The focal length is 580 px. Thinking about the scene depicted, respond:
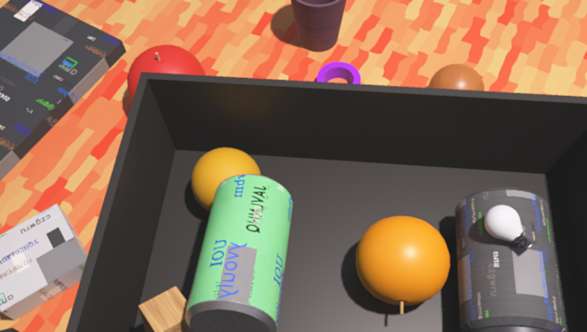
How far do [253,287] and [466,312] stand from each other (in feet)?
0.579

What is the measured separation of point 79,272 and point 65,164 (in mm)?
132

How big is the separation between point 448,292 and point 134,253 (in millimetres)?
278

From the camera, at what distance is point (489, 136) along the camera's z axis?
20.64 inches

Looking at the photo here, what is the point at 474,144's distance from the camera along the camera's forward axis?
53.8 cm

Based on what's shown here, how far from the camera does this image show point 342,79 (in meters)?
0.643

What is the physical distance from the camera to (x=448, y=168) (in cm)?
57.8

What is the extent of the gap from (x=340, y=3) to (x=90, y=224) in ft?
1.103

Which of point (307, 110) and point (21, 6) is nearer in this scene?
point (307, 110)

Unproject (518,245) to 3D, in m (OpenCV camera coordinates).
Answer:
(0.176, 0.063, 0.452)

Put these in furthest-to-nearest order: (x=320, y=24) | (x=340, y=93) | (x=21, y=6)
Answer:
(x=21, y=6) > (x=320, y=24) > (x=340, y=93)

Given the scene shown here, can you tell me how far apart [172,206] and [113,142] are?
0.350 ft

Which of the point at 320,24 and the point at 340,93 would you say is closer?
the point at 340,93

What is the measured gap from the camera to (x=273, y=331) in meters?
0.409

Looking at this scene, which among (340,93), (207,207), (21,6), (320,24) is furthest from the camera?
(21,6)

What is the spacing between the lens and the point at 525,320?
42.5 centimetres

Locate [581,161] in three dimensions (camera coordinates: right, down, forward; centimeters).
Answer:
(25.8, -0.4, 51.7)

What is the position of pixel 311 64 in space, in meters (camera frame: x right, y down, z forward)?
(0.021, -0.115, 0.655)

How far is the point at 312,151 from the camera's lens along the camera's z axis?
22.71 inches

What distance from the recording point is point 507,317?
0.427m

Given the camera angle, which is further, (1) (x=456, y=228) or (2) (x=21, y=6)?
(2) (x=21, y=6)

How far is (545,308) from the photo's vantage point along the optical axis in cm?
43.0

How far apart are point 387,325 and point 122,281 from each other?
0.747 feet
